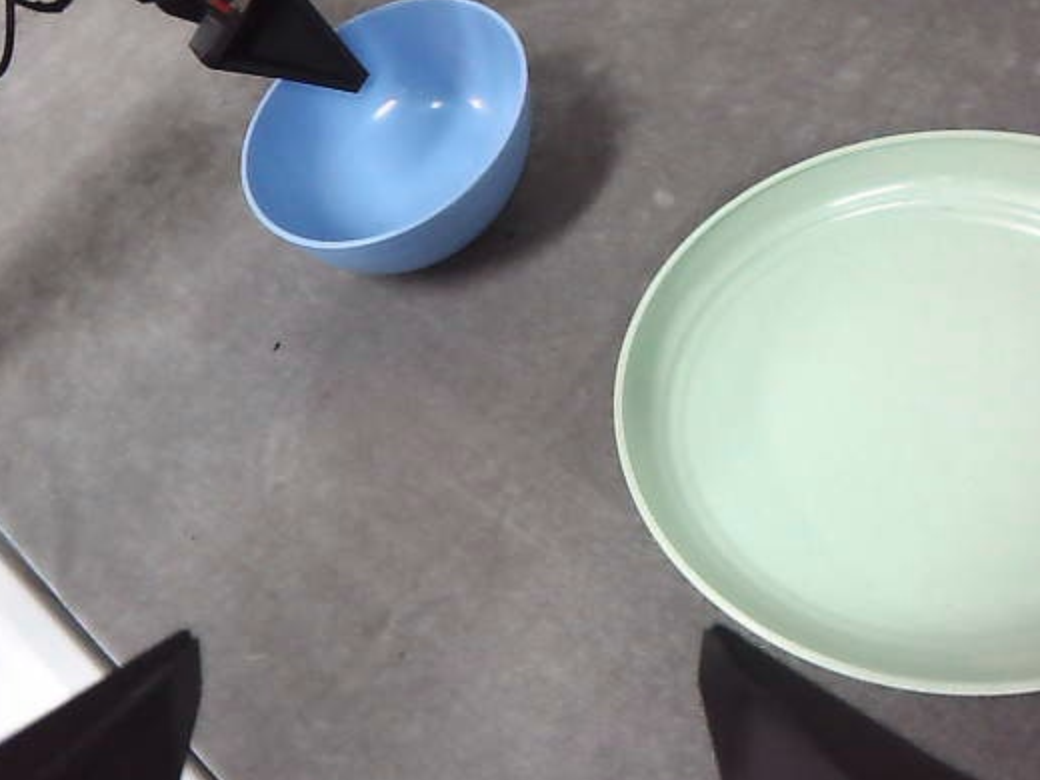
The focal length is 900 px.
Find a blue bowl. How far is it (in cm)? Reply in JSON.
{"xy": [383, 179], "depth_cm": 44.8}
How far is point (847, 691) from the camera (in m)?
0.29
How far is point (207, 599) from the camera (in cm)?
38.5
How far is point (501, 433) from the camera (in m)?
0.37
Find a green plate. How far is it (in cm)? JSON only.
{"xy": [845, 375], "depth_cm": 32.6}
